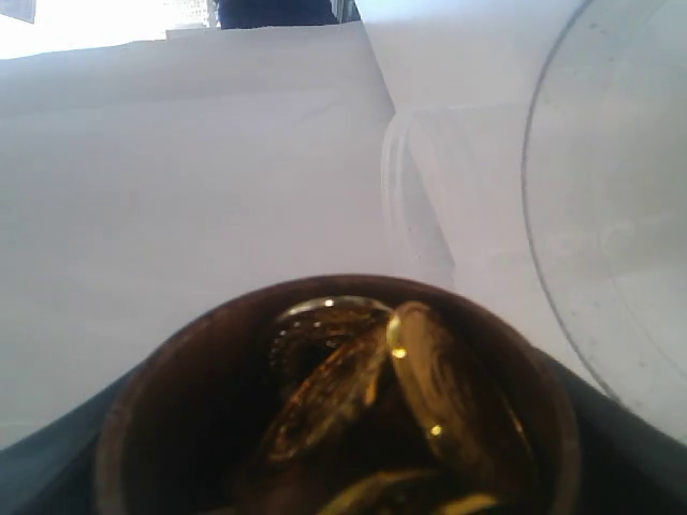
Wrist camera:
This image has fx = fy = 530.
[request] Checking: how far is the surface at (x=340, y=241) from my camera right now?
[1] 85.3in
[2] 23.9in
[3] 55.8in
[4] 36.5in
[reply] [2] 23.9in
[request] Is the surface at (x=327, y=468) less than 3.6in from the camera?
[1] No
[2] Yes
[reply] [2] Yes
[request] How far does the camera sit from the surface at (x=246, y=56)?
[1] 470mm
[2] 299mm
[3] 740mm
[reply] [3] 740mm
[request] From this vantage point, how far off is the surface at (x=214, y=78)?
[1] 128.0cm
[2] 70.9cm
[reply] [2] 70.9cm
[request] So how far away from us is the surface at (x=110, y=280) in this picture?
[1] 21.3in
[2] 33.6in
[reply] [1] 21.3in
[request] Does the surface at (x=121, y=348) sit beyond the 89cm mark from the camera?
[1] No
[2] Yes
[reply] [1] No
